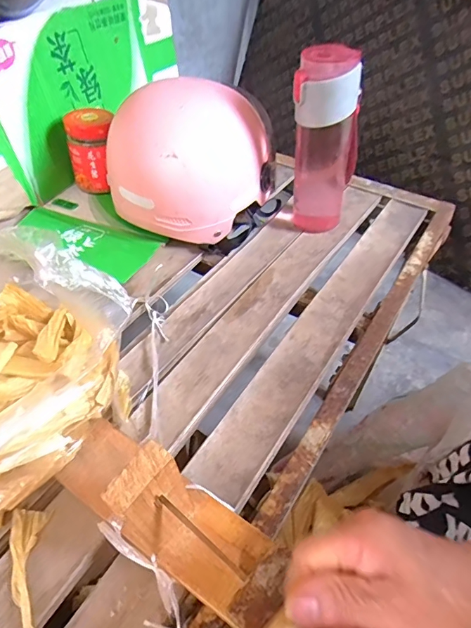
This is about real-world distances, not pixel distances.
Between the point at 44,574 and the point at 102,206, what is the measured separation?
1.589ft

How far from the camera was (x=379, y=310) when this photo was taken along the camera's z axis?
0.527 m

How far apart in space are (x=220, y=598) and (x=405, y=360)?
0.833m

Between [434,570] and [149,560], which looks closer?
[434,570]

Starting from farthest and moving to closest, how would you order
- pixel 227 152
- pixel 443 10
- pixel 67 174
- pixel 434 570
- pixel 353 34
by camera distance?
pixel 353 34 > pixel 443 10 > pixel 67 174 > pixel 227 152 > pixel 434 570

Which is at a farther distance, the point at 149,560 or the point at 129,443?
the point at 129,443

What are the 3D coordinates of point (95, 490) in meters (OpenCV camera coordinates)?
(-0.111, 0.140, 0.344)

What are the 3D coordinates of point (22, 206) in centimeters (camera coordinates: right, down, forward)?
(-30.0, -15.2, 61.5)

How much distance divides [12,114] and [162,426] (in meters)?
0.465

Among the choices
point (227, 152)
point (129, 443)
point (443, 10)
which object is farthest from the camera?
point (443, 10)

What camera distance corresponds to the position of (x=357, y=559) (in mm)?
244

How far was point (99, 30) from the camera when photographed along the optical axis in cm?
70.2

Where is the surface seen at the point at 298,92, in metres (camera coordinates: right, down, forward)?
(0.073, -0.257, 0.505)

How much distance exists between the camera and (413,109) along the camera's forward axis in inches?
47.50

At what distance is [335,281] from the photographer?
21.84 inches

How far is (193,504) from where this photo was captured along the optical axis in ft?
1.101

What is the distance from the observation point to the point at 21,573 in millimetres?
320

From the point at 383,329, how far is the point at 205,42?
125.6 centimetres

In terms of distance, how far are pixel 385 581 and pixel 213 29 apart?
60.81 inches

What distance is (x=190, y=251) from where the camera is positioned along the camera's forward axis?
0.588 meters

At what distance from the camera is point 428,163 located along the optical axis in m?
1.210

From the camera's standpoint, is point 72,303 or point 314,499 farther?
point 314,499

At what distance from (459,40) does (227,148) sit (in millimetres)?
950
